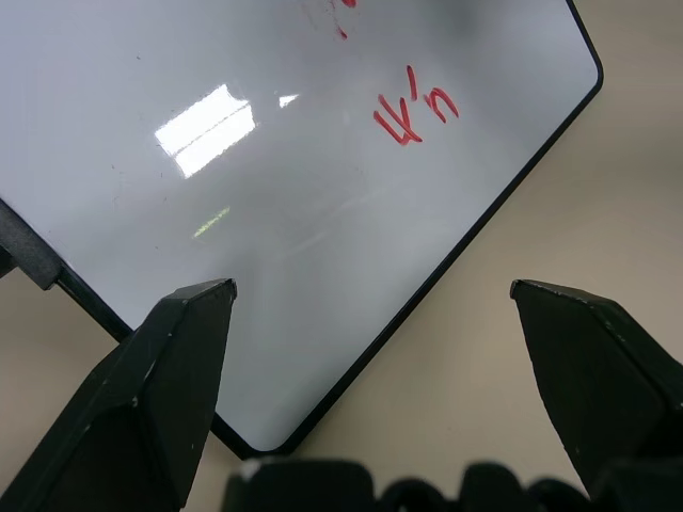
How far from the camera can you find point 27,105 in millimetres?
111

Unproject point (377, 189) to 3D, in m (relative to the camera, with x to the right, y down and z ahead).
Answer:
(0.014, -0.026, 0.163)

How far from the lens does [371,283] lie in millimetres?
159

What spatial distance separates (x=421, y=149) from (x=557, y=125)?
3.61 inches

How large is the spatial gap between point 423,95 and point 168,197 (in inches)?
4.37

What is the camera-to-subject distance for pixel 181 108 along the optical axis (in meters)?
0.13

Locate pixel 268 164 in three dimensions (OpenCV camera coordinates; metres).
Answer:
(-0.025, -0.032, 0.144)

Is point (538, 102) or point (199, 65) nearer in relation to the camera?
point (199, 65)

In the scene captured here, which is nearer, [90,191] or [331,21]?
[90,191]

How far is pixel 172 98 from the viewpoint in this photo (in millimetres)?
130

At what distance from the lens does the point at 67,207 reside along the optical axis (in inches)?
4.50

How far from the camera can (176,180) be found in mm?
129

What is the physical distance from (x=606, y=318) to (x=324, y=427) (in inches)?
4.17

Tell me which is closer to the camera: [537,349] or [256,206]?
[537,349]

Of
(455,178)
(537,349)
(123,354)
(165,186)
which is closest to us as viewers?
(123,354)

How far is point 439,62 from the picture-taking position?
0.592ft

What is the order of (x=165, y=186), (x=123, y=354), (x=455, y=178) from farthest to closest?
1. (x=455, y=178)
2. (x=165, y=186)
3. (x=123, y=354)

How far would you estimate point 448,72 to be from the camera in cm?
18.3

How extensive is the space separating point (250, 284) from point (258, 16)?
0.09 m

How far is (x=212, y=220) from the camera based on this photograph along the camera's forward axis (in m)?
0.13

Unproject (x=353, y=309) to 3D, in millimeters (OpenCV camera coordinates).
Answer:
(5, 19, 155)

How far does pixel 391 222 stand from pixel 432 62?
0.07m
